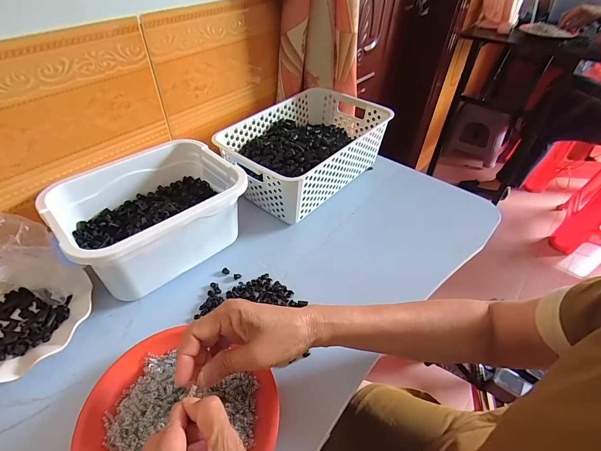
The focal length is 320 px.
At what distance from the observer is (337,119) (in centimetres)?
70.9

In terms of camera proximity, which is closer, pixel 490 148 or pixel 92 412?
pixel 92 412

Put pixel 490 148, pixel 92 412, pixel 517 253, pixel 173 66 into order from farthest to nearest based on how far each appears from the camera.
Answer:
1. pixel 490 148
2. pixel 517 253
3. pixel 173 66
4. pixel 92 412

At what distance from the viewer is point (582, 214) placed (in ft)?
4.380

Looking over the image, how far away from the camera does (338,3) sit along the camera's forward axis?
1.972 feet

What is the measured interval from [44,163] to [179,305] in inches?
10.53

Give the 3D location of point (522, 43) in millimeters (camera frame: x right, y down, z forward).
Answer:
(822, -678, 1256)

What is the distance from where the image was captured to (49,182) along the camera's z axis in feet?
1.438

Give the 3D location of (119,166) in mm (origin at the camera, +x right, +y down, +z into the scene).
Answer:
(-280, -91, 486)

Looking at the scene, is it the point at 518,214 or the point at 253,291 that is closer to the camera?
the point at 253,291

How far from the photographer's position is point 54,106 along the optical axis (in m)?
0.406

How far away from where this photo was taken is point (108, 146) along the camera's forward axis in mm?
481

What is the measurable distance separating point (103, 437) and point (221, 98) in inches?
21.06

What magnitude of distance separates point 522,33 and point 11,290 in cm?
165.8

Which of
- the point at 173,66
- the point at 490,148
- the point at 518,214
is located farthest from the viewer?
the point at 490,148

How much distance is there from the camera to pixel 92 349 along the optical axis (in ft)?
1.285

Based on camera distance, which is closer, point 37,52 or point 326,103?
point 37,52

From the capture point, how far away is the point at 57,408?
1.108ft

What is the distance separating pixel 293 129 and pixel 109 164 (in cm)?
33.6

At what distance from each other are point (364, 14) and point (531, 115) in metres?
0.802

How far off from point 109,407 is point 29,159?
33.0cm

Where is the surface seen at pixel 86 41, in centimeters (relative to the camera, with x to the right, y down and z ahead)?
(-27.3, -23.5, 40.1)

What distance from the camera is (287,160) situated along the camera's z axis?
0.553m
